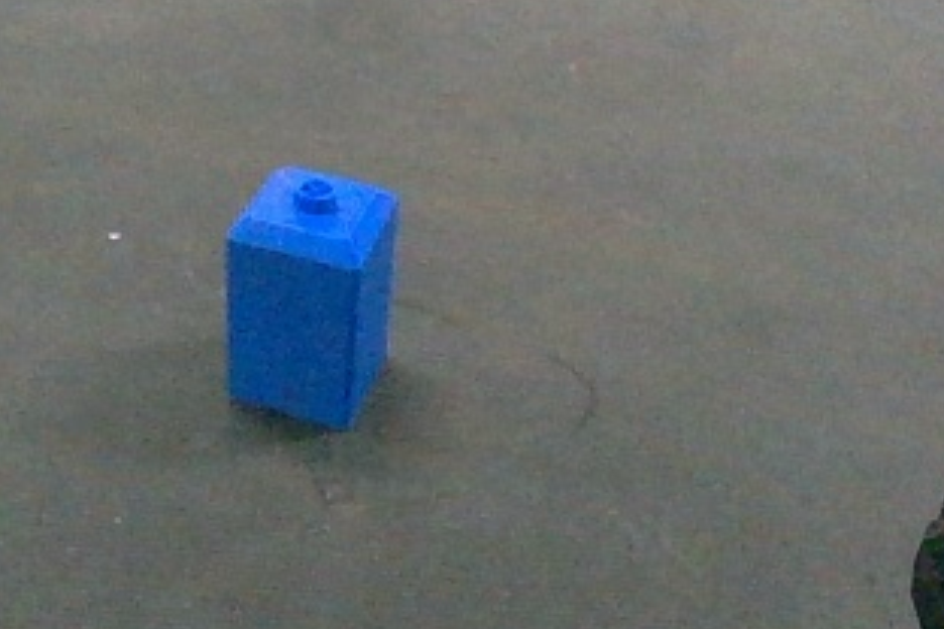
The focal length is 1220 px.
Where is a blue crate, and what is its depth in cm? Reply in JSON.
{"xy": [310, 252], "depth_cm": 36.9}
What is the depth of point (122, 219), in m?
0.51
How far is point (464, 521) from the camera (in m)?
0.37
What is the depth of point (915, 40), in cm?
71.9
